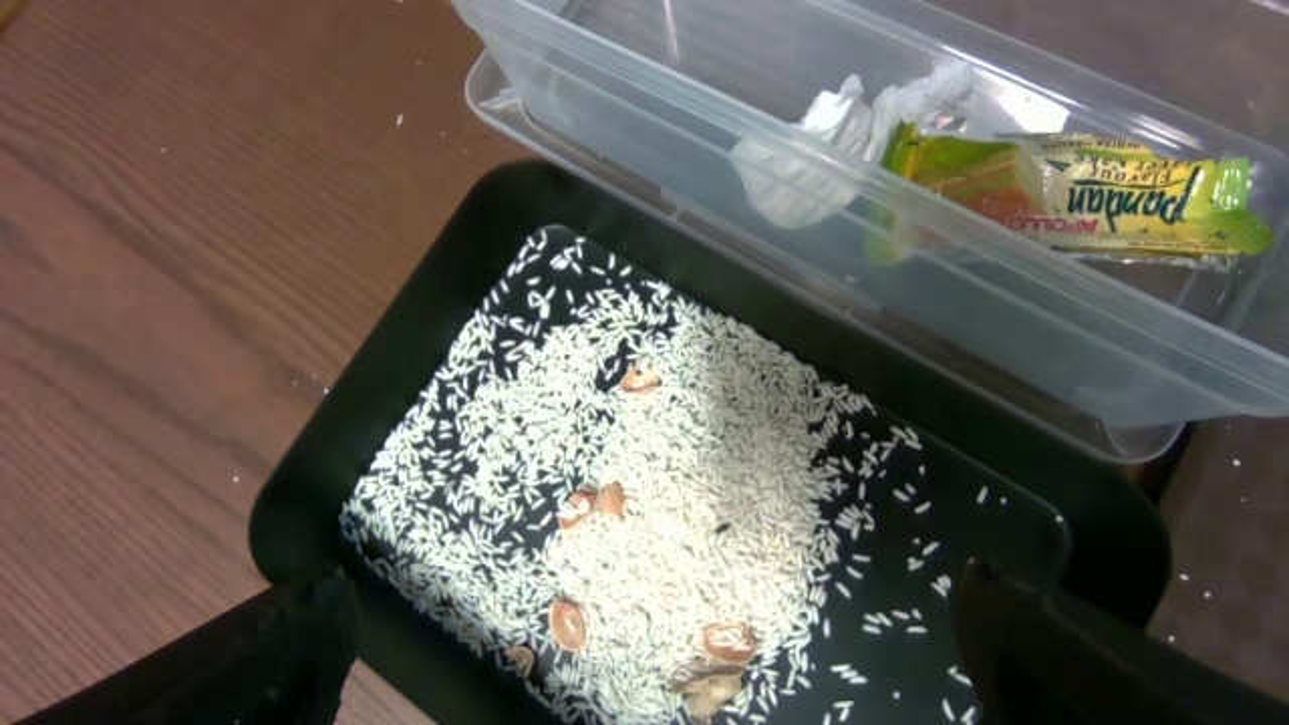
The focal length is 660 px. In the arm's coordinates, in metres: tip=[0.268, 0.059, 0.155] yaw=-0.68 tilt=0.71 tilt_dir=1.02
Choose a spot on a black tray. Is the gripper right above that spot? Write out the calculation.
Black tray: at (309, 480)
Where the gripper would land: (693, 555)
Gap right in the image: about -0.149 m
Gap up in the image: about 0.026 m
Image right, in the arm's axes = (cos(yaw), sin(yaw)) = (cos(-0.68), sin(-0.68)) = (0.778, -0.629)
Image up, in the arm's axes = (-sin(yaw), cos(yaw)) = (0.629, 0.778)
Move = gap right * image right + gap up * image up = -0.149 * (0.778, -0.629) + 0.026 * (0.629, 0.778) = (-0.100, 0.114) m
Goal = tip + move = (0.268, 0.059) + (-0.100, 0.114) = (0.168, 0.173) m
Distance to move = sqrt((-0.100)^2 + 0.114^2) = 0.152 m
Lined up (within 0.02 m)? 0.152 >= 0.02, so no
